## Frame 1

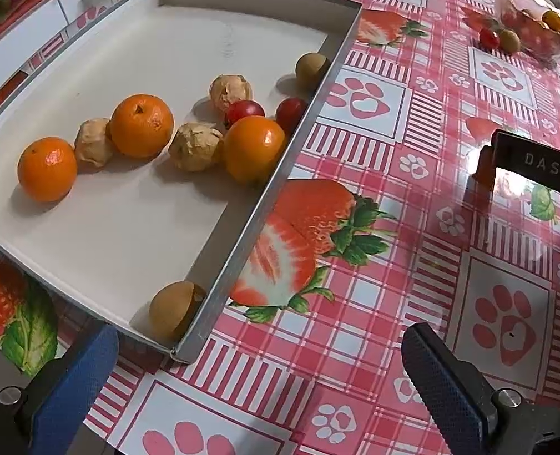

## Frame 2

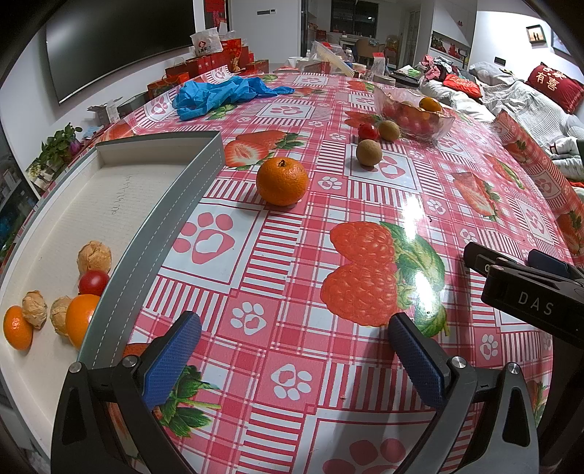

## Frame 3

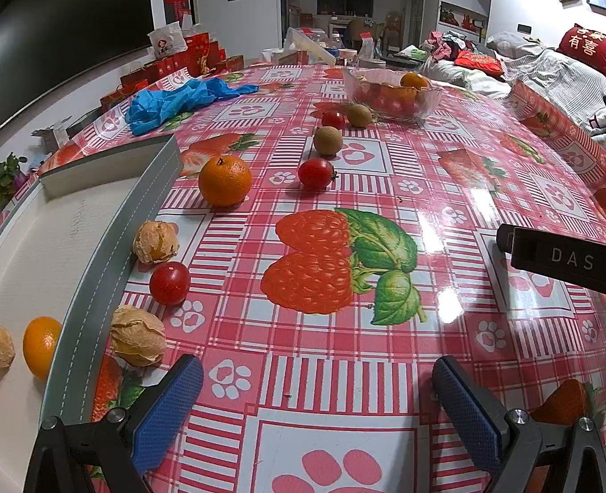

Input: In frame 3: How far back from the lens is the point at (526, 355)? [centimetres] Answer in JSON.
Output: {"answer_cm": 10.1}
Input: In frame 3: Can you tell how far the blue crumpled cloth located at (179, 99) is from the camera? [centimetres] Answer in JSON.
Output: {"answer_cm": 33.4}
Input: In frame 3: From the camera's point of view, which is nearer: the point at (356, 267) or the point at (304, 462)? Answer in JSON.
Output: {"answer": "point at (304, 462)"}
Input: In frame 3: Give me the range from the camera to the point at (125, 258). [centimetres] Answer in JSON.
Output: {"answer_cm": 14.5}
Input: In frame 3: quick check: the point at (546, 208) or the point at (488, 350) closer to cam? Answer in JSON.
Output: {"answer": "point at (488, 350)"}
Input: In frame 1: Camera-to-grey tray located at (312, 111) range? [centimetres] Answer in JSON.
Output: {"answer_cm": 18.7}
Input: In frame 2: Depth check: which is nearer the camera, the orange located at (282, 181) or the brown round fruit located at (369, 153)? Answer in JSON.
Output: {"answer": "orange"}
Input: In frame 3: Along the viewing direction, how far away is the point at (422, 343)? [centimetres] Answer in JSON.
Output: {"answer_cm": 11.4}
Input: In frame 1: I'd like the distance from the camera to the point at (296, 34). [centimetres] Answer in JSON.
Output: {"answer_cm": 25.8}
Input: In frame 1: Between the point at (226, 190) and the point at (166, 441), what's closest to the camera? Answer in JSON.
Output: {"answer": "point at (166, 441)"}
